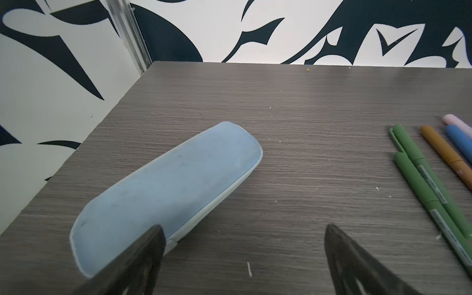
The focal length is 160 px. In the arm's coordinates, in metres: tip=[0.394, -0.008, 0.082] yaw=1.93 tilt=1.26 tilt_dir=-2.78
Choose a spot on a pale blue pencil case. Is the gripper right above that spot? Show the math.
Pale blue pencil case: pixel (166, 188)
Where the gripper would land: (240, 263)
Gap right in the picture ≈ -0.065 m
Gap up in the picture ≈ 0.045 m
Picture right, in the arm's axes = (cos(yaw), sin(yaw)) = (cos(1.93), sin(1.93)) = (-0.352, 0.936)
Picture up, in the arm's axes = (-sin(yaw), cos(yaw)) = (-0.936, -0.352)
Move = gap right · picture right + gap up · picture up = -0.065 · (-0.352, 0.936) + 0.045 · (-0.936, -0.352) = (-0.019, -0.077) m
New position = tip + move = (0.394, -0.008) + (-0.019, -0.077) = (0.375, -0.085) m
Distance to move = √((-0.019)² + (-0.077)²) = 0.079 m
Lined up (within 0.02 m)? 0.079 ≥ 0.02, so no
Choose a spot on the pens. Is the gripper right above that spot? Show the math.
Pens: pixel (429, 183)
Where the gripper would land: (240, 263)
Gap right in the picture ≈ 0.212 m
Gap up in the picture ≈ 0.068 m
Picture right, in the arm's axes = (cos(yaw), sin(yaw)) = (cos(1.93), sin(1.93)) = (-0.352, 0.936)
Picture up, in the arm's axes = (-sin(yaw), cos(yaw)) = (-0.936, -0.352)
Move = gap right · picture right + gap up · picture up = 0.212 · (-0.352, 0.936) + 0.068 · (-0.936, -0.352) = (-0.138, 0.174) m
New position = tip + move = (0.394, -0.008) + (-0.138, 0.174) = (0.256, 0.166) m
Distance to move = √((-0.138)² + 0.174²) = 0.222 m
Lined up (within 0.02 m)? 0.222 ≥ 0.02, so no
